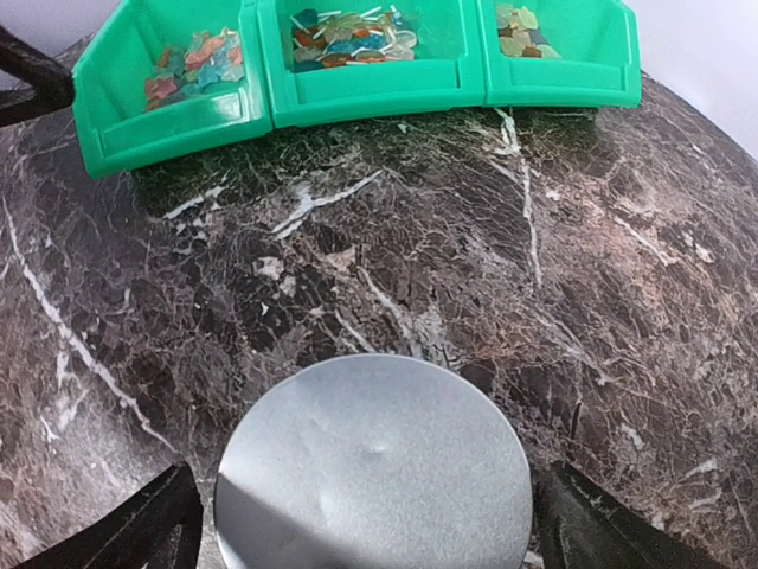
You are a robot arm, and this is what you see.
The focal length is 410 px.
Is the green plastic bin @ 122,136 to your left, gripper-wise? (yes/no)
Yes
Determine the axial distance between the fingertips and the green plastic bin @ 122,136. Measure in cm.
I'd say 15.2 cm.
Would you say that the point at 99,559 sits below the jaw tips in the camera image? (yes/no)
Yes.
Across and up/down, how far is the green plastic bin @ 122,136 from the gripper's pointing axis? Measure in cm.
Move 14.4 cm left and 8.1 cm up.
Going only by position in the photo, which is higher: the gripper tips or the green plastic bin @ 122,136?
In the photo, the green plastic bin @ 122,136 appears higher than the gripper tips.
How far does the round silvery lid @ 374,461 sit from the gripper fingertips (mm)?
I'd put it at 10 mm.
